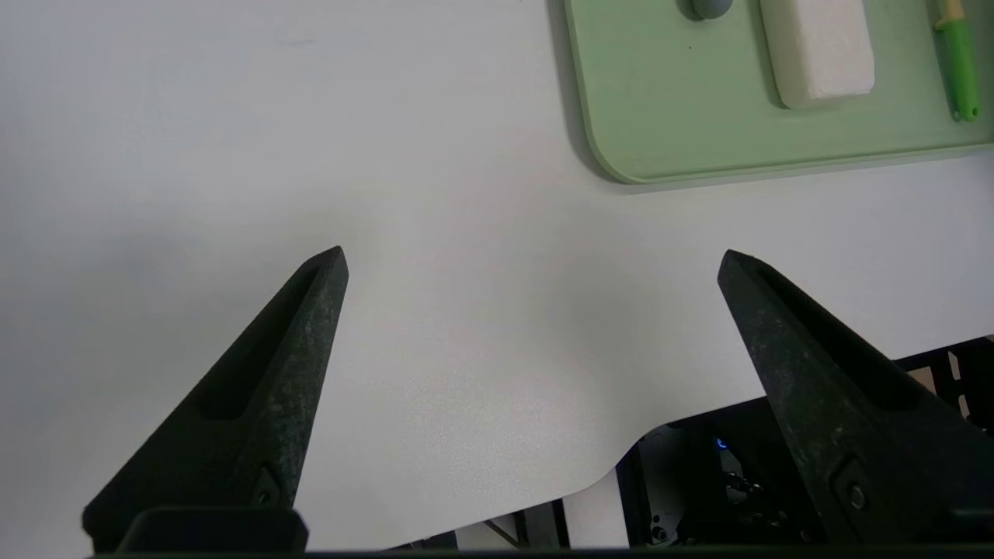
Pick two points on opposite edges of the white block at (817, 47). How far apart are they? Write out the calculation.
True size ≈ 6.4 cm
Endpoints: (770, 57), (869, 37)
Size in pixels = √((869 − 770)² + (57 − 37)²) = 101 px
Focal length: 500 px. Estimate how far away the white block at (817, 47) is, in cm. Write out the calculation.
Distance from the camera = focal length × true size / size in pixels = 500 × 6.4 / 101 = 31.7 cm
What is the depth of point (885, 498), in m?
0.07
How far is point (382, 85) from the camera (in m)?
0.26
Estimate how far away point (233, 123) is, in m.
0.24
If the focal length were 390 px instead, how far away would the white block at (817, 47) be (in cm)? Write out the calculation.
Distance from the camera = focal length × true size / size in pixels = 390 × 6.4 / 101 = 24.7 cm
